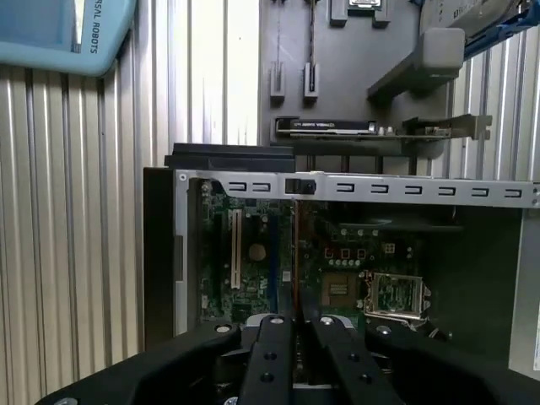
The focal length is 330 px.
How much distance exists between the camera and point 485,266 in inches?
10.59

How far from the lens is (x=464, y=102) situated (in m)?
0.379

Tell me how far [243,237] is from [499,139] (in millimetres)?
317

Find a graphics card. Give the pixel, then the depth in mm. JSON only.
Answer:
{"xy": [329, 126], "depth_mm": 300}

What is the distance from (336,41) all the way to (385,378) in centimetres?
36.3

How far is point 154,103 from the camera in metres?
0.371

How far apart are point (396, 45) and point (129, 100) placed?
30.3cm

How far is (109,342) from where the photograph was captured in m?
0.396

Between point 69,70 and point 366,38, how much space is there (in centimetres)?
31.5

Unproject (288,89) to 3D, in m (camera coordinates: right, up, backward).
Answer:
(0.020, 0.128, -0.366)

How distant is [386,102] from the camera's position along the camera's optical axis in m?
0.371

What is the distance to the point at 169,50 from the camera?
0.367 metres

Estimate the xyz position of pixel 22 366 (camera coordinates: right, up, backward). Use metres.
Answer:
(-0.302, -0.195, -0.402)

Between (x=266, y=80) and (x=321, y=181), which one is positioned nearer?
(x=321, y=181)

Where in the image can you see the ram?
[295, 254]

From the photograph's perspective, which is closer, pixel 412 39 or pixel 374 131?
pixel 374 131

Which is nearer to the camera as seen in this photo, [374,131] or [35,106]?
[374,131]

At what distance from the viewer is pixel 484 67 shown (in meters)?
0.376

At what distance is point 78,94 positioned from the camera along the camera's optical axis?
369 millimetres
